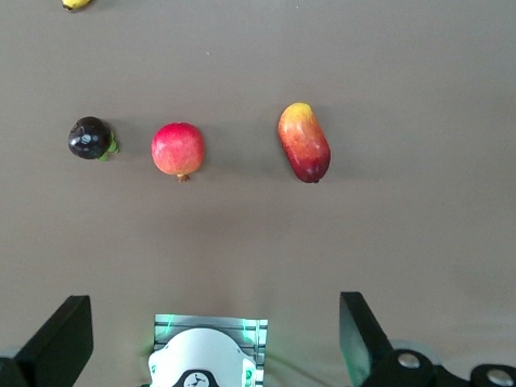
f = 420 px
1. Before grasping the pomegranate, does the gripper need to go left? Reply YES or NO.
YES
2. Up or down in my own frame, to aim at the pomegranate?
up
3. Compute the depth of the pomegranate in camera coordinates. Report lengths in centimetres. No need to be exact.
approx. 59cm
